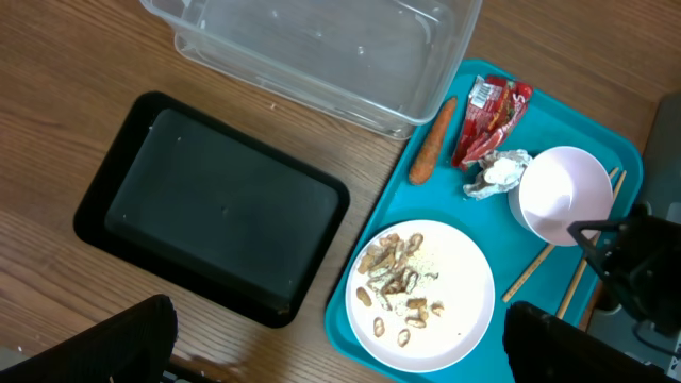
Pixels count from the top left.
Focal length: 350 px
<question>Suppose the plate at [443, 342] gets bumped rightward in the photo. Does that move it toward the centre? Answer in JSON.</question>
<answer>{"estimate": "no"}</answer>
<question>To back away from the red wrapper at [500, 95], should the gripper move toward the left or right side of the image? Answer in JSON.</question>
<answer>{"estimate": "left"}</answer>
